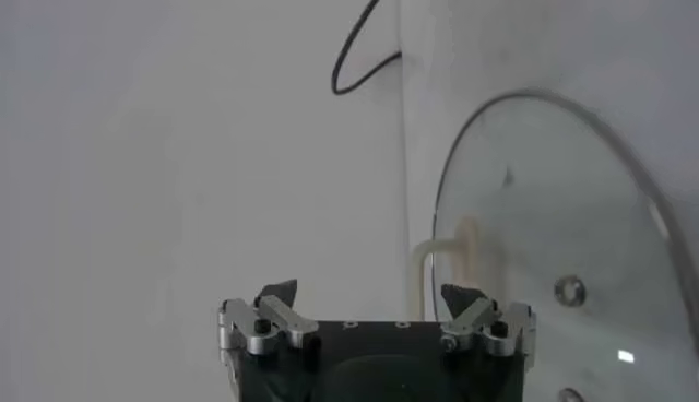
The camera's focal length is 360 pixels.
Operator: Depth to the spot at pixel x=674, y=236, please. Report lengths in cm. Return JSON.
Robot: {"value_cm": 14.3}
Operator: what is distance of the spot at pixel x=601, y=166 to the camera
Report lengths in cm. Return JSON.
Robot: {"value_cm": 17.5}
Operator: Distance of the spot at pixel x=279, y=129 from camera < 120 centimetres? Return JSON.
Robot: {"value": true}
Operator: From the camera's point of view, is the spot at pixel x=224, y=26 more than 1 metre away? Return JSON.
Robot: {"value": false}
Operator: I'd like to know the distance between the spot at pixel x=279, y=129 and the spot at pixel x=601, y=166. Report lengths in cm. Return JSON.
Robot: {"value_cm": 40.9}
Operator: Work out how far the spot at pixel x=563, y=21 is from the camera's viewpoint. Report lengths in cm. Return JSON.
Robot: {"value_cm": 20.1}
